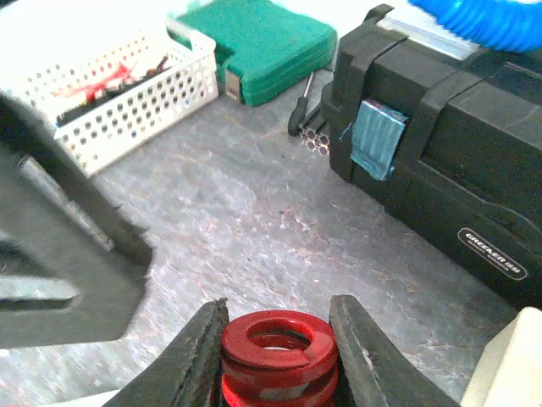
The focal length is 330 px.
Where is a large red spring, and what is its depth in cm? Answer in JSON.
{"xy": [279, 354], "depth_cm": 7.7}
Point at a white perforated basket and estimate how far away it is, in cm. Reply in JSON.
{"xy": [98, 137], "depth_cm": 41.3}
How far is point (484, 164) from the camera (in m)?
0.235
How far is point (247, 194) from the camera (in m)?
0.406
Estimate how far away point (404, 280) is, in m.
0.329
